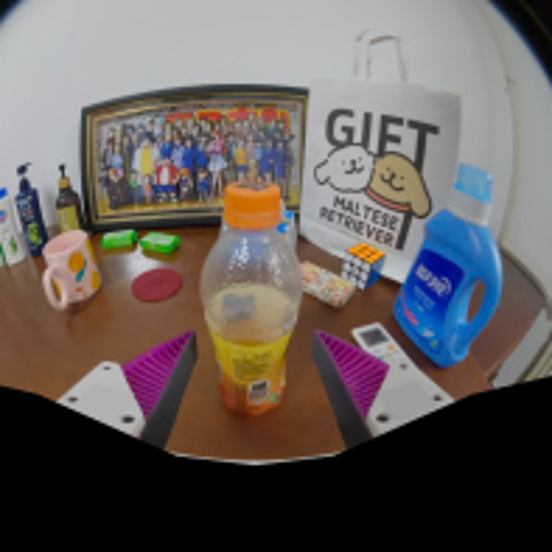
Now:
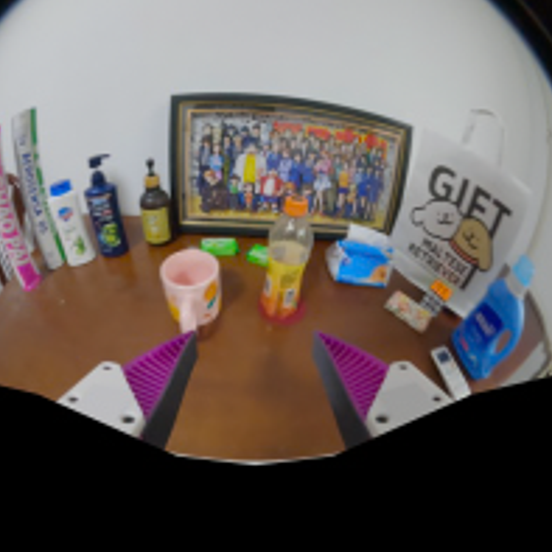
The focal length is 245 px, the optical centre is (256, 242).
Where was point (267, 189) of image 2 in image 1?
[163, 178]
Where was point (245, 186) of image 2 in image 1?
[143, 178]
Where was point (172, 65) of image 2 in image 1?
[88, 84]
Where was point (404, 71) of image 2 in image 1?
[306, 42]
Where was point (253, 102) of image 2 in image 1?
[145, 99]
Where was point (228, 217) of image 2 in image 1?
[134, 211]
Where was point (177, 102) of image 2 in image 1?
[86, 113]
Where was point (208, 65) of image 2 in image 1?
[115, 78]
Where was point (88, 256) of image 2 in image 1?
[19, 255]
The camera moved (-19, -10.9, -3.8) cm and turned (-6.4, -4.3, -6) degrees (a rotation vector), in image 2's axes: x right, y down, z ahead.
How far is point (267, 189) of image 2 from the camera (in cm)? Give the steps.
Same point in image 1: (163, 178)
Lens distortion: too large to triangulate
Depth by eye ≈ 58.8 cm
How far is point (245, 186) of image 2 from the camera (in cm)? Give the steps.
Same point in image 1: (143, 178)
Lens distortion: too large to triangulate
Depth by eye ≈ 58.5 cm
